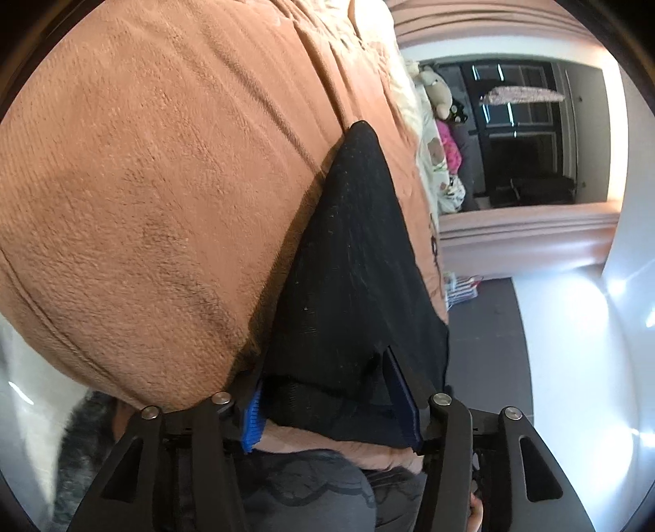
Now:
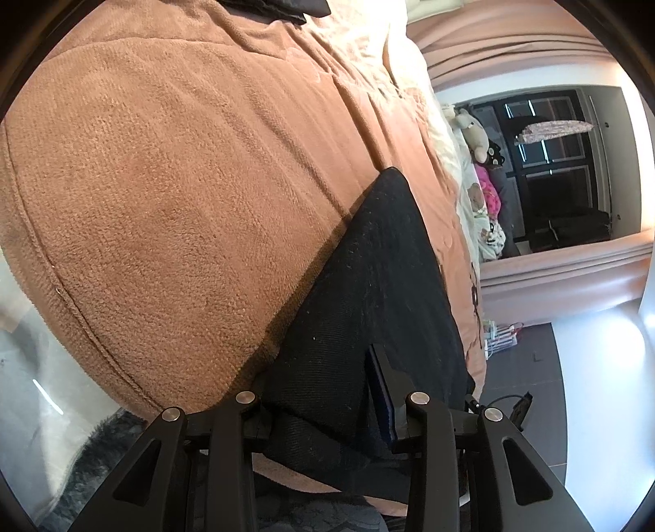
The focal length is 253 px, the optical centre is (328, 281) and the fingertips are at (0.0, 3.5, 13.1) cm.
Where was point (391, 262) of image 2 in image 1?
[367, 221]
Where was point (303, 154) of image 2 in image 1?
[258, 88]
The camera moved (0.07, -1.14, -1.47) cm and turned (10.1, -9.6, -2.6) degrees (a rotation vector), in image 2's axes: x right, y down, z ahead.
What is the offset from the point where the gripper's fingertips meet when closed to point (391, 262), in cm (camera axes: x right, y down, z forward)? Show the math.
In image 1: (367, 221)
Lens distortion: too large to triangulate
Estimated depth: about 19.3 cm
Right of the camera = (x - centre x) * depth / focal length = (391 - 328) * 19.3 / 253 = 4.8 cm
Down from the camera = (y - centre y) * depth / focal length = (262 - 281) * 19.3 / 253 = -1.4 cm
Offset = (right, down, depth) - fingertips = (4.8, -1.4, 19.3) - (0.0, 3.5, 13.1) = (4.8, -4.9, 6.2) cm
Between the fingers? no
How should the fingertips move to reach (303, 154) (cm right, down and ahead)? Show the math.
In image 1: (258, 88)
Lens distortion: too large to triangulate
Estimated depth: about 15.5 cm
Right of the camera: about -1.7 cm
Down from the camera: about -8.6 cm
Offset = (right, down, depth) - fingertips = (-1.7, -8.6, 15.5) - (0.0, 3.5, 13.1) = (-1.7, -12.1, 2.4) cm
Between the fingers? no
